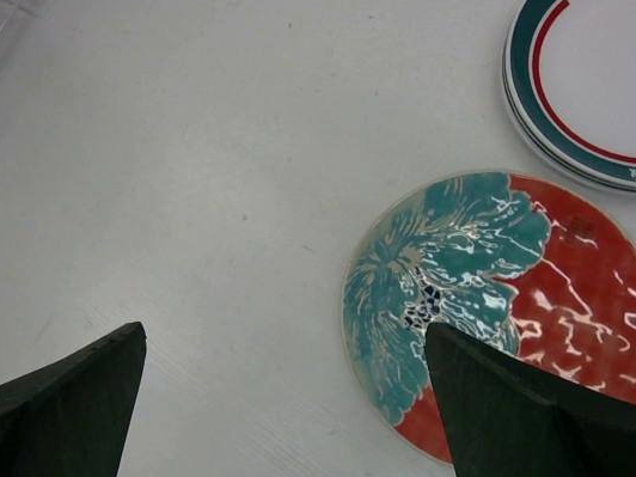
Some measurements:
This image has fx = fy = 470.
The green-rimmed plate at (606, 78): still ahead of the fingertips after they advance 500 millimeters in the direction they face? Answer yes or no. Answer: No.
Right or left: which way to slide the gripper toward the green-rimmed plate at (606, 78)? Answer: right
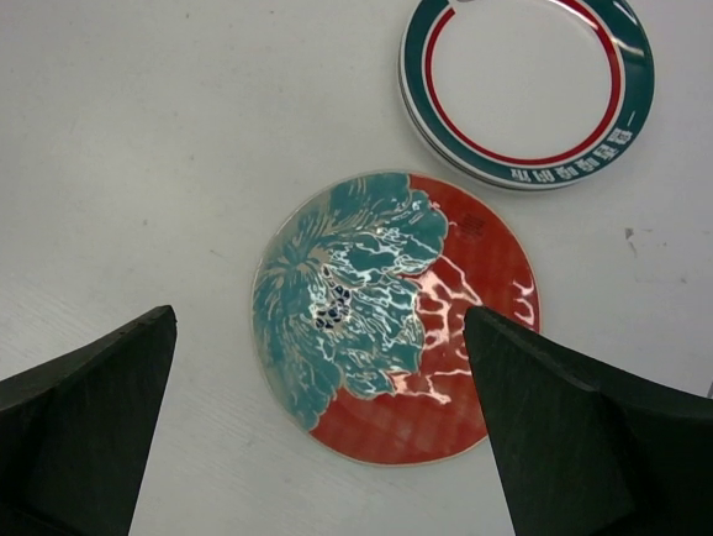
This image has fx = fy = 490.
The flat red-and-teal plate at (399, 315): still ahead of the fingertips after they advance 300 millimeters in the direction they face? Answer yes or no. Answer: No.
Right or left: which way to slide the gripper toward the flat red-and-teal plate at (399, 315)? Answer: right
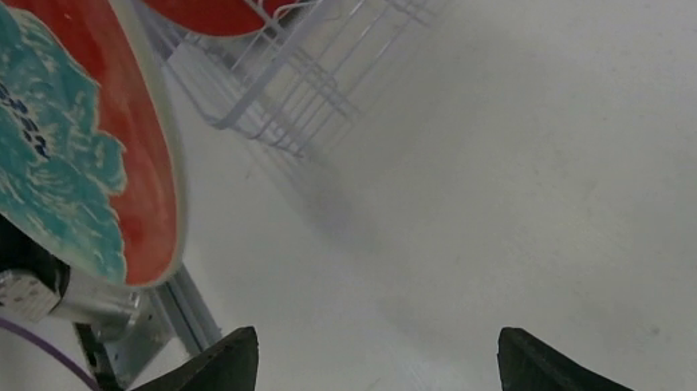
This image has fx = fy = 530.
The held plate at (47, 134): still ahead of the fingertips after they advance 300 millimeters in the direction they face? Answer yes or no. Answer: No.
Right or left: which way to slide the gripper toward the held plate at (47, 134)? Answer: left
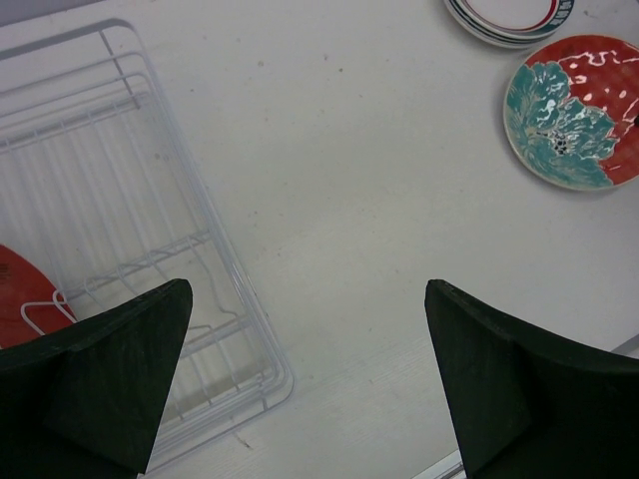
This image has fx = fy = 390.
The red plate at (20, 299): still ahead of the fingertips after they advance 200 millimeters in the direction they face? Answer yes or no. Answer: No.
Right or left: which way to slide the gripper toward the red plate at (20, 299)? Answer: left
